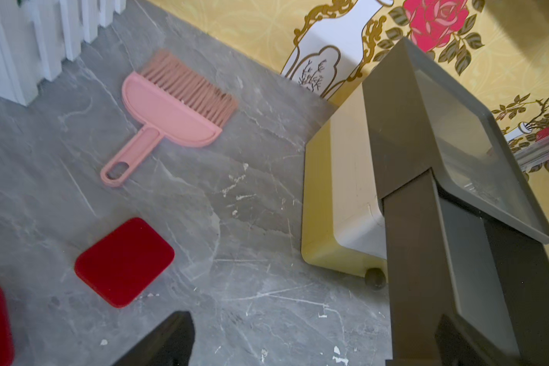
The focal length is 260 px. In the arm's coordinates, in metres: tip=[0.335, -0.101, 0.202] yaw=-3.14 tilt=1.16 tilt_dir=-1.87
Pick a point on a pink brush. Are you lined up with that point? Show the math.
Pink brush: at (183, 110)
Where the gripper would land if lowered straight down: (184, 350)
Error right in the picture ≈ -0.067 m
Error up in the picture ≈ 0.249 m
Picture right, in the arm's axes = (cos(yaw), sin(yaw)) = (cos(-3.14), sin(-3.14)) = (-1.000, -0.002)
Picture up, in the arm's axes = (-sin(yaw), cos(yaw)) = (0.002, -1.000)
Move = error right × picture right + error up × picture up = -0.067 × (-1.000, -0.002) + 0.249 × (0.002, -1.000) = (0.067, -0.249) m
New position = tip + move = (0.335, -0.101) + (0.067, -0.249) = (0.402, -0.350) m
Distance to move = √(0.067² + (-0.249)²) = 0.258 m
Lined up (within 0.02 m)? 0.258 ≥ 0.02, so no
